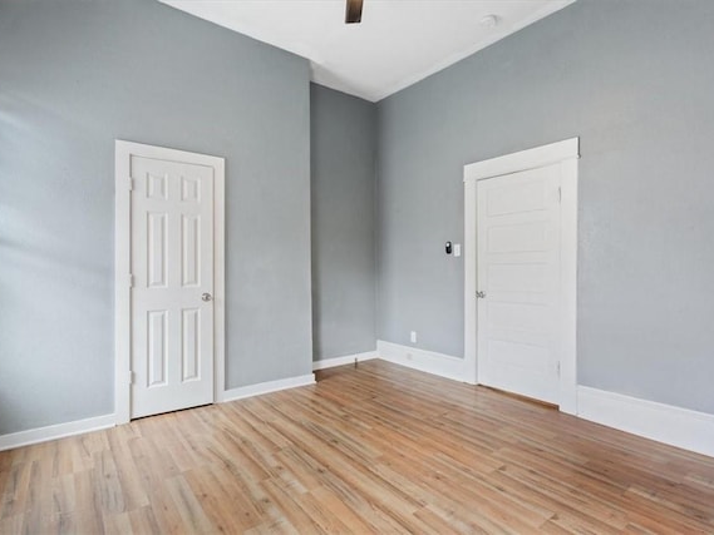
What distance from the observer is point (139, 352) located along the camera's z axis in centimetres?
326

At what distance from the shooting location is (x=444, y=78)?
4.42 meters

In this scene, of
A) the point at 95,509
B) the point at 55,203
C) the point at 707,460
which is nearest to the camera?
the point at 95,509

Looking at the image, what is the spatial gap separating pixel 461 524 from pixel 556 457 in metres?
1.03

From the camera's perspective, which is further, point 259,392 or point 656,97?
point 259,392

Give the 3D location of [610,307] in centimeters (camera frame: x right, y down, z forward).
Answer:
(199, 31, 306)

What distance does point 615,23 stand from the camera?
299 cm

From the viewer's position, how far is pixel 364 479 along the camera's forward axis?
2316 mm

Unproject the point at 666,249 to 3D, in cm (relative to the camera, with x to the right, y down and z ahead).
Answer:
(221, -13, 277)

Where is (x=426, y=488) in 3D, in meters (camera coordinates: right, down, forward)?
(0.39, 1.25, 2.22)

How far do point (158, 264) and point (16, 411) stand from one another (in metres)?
1.37

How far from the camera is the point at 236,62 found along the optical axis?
3.79 meters

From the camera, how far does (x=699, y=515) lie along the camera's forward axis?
196cm

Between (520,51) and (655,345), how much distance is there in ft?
9.15

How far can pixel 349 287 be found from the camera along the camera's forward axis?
5.14 meters

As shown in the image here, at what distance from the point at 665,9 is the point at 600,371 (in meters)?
2.68

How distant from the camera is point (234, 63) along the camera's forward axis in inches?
149

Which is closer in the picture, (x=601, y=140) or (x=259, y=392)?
(x=601, y=140)

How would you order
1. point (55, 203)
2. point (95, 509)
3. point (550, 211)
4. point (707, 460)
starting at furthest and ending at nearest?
point (550, 211), point (55, 203), point (707, 460), point (95, 509)

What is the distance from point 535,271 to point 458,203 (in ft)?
3.82

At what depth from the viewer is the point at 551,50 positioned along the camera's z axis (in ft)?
11.2

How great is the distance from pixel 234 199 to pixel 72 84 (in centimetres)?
145

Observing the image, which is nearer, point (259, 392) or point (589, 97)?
point (589, 97)
